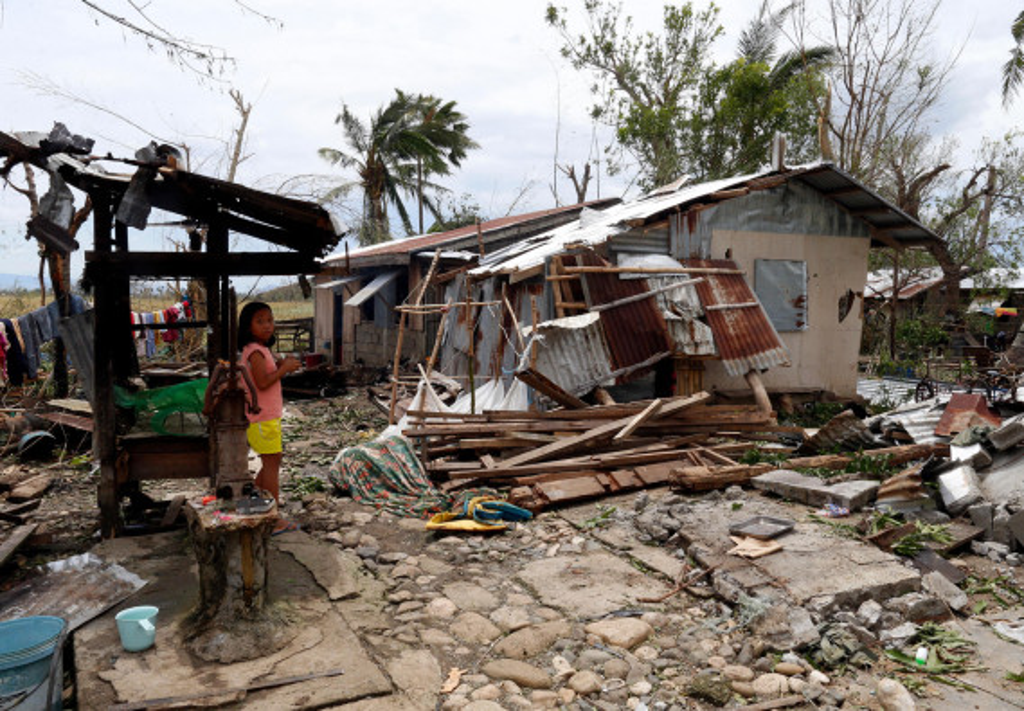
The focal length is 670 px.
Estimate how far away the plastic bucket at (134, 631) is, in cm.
364.3
